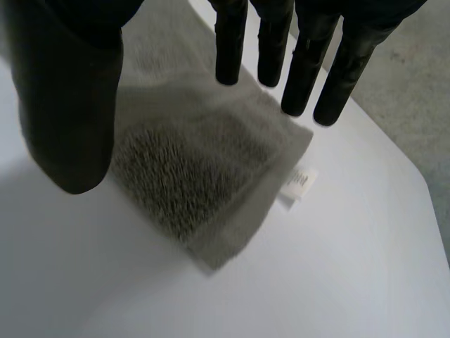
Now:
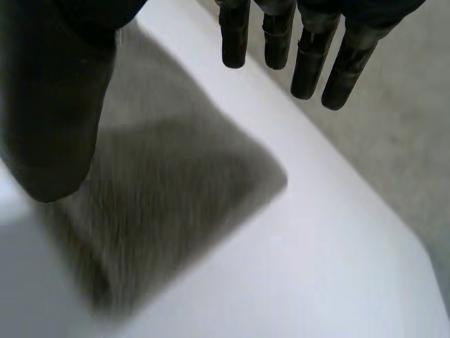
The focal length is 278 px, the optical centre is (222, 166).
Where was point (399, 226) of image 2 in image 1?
[395, 152]
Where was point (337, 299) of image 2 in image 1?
[305, 201]
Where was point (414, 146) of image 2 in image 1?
[416, 61]
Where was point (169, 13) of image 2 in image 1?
out of view
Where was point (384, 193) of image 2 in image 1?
[382, 119]
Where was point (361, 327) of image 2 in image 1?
[332, 230]
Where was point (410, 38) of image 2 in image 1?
out of view
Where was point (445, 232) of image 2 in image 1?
[446, 158]
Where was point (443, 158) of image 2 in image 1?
[449, 73]
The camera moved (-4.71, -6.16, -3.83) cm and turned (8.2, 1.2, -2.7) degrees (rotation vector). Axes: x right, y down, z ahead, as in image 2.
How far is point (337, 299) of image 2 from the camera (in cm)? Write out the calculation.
Same point in image 1: (305, 201)
Lens distortion: small
Without the rotation = (305, 201) rotated by (-8.2, -1.2, 2.7) degrees = (298, 246)
Disparity in y = 246 - 299 = -53 px
Pixels from centre = 246 - 166 = 80 px
Depth = (focal length × move down - pixels from centre × move ahead) / disparity = (278 × (-6.16) - 80 × (-3.83)) / (-53) = (-1712.48 - (-306.4)) / (-53) = -1406.08 / (-53) = 26.5 cm
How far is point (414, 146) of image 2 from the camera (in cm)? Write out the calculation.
Same point in image 1: (416, 61)
Lens distortion: small
Without the rotation = (416, 61) rotated by (-8.2, -1.2, 2.7) degrees = (404, 114)
Disparity in y = 114 - 146 = -32 px
Pixels from centre = 114 - 166 = -52 px
Depth = (focal length × move down - pixels from centre × move ahead) / disparity = (278 × (-6.16) - (-52) × (-3.83)) / (-32) = (-1712.48 - 199.16) / (-32) = -1911.64 / (-32) = 59.7 cm
